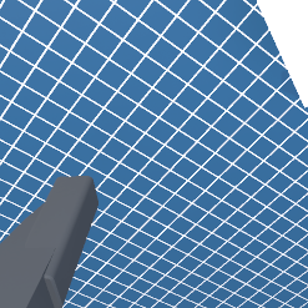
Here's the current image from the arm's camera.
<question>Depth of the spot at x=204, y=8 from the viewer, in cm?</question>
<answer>around 24.0 centimeters</answer>
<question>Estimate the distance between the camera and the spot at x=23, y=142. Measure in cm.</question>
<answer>around 30.3 centimeters</answer>
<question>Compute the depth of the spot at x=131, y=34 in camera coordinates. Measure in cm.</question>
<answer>around 25.3 centimeters</answer>
